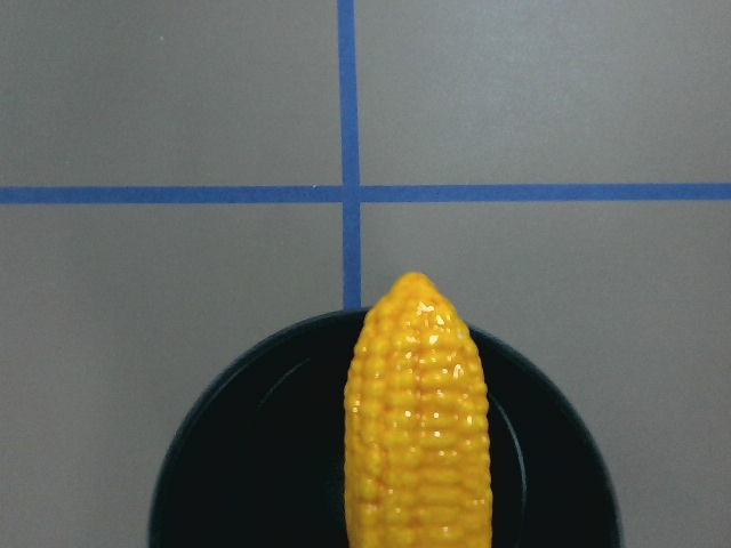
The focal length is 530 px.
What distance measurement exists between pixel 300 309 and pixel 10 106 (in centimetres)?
20.9

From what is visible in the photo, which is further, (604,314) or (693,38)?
(693,38)

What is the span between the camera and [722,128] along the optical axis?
0.307 metres

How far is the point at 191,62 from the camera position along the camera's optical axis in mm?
311

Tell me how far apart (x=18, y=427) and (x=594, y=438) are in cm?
30.9

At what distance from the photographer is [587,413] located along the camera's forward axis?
0.934 feet

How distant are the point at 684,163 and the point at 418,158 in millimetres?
154

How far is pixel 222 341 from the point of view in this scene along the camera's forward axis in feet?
0.947

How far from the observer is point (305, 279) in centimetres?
29.4

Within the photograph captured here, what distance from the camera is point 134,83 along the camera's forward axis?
30.9 centimetres

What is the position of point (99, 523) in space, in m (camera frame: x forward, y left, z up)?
(0.275, 0.139, -0.132)

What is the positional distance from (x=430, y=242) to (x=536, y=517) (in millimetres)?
153

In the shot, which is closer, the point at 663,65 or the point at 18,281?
the point at 18,281

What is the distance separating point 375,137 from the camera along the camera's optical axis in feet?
1.002

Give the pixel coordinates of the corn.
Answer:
[417, 424]

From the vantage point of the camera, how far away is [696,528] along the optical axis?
0.908 feet

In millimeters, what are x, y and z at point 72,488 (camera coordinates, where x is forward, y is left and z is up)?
(278, 155, -114)
